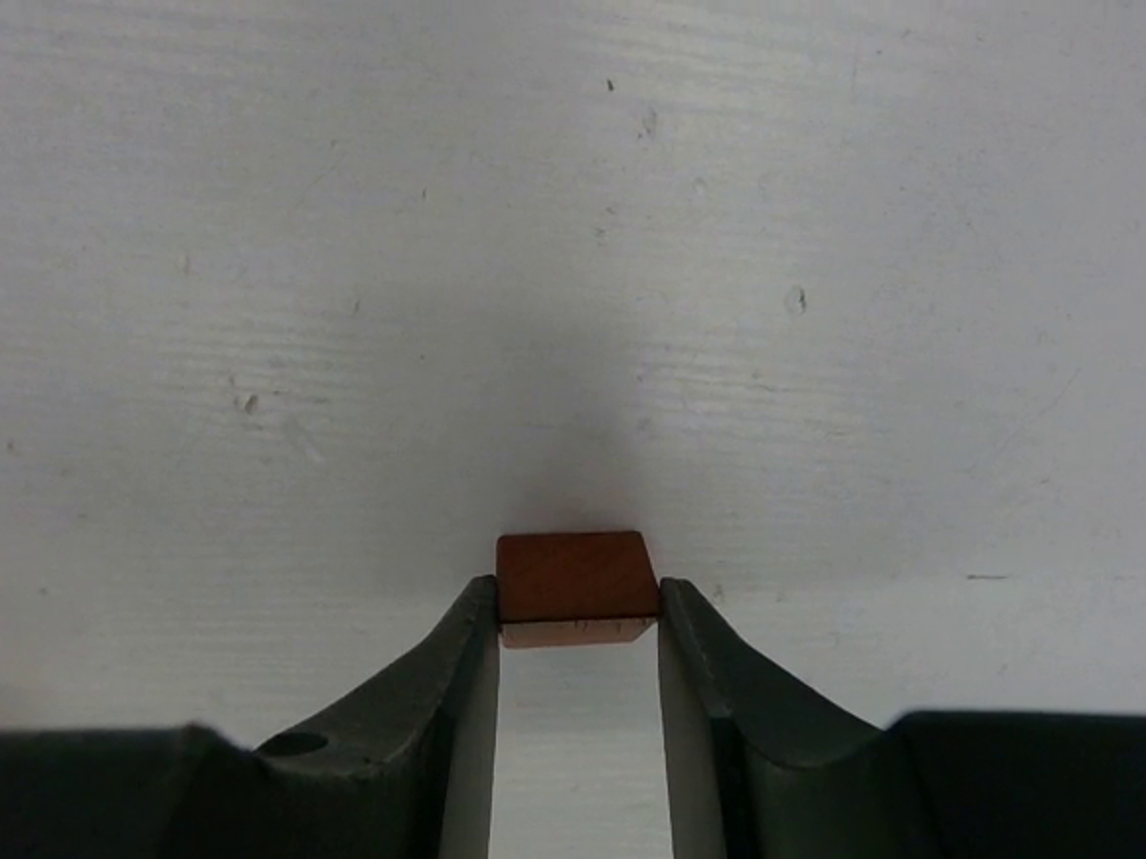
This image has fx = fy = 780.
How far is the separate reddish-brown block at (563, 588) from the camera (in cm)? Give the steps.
Actual span: about 2.9 cm
Opposite edges: (499, 592), (657, 584)
Apparent span = sqrt((657 - 499)^2 + (592 - 584)^2) = 158 px
Distance from the camera = focal length * actual span / apparent span = 780 * 2.9 / 158 = 14.3 cm
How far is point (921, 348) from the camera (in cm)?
14.4
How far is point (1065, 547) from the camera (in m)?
0.170
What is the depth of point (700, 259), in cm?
13.2
